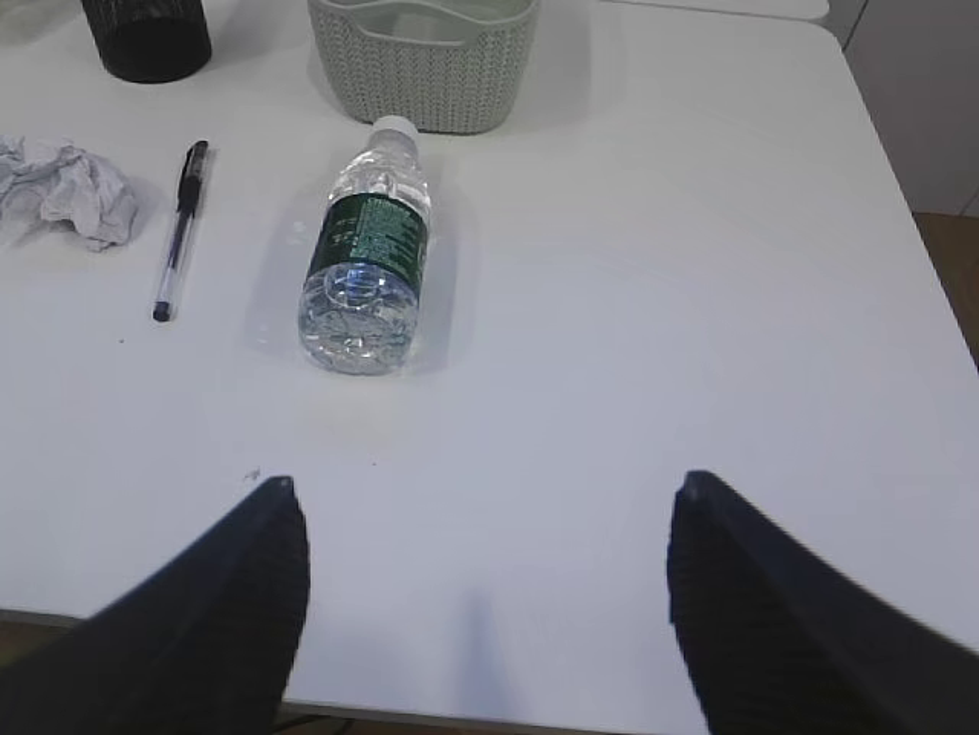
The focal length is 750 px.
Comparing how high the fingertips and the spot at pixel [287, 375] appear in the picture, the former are lower.
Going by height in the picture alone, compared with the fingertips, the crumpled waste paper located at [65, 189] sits higher.
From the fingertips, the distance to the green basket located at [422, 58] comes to 0.413 meters.
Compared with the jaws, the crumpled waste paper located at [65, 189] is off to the left.
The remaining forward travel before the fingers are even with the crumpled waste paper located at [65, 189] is 0.332 meters.
